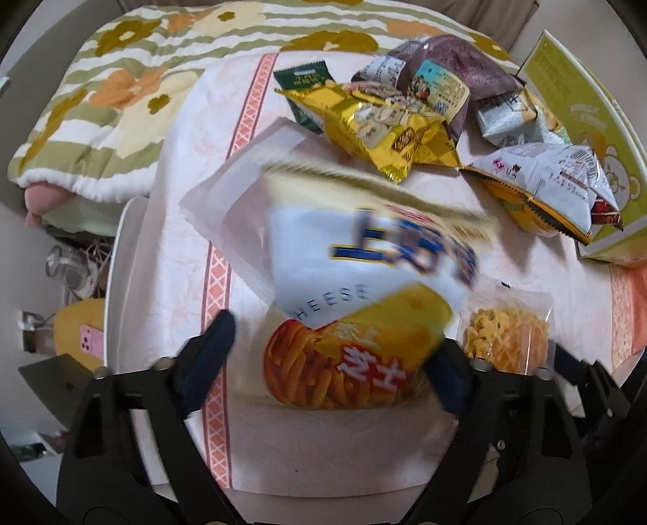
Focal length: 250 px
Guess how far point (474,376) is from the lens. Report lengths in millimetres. Roughly 63 mm
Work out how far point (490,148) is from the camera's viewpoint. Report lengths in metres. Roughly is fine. Roughly 0.19 m
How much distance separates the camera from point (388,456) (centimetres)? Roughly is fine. Roughly 11 cm
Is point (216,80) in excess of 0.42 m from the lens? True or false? False
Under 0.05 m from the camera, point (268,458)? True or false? False
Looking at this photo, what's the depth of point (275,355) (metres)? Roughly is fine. Roughly 0.09 m
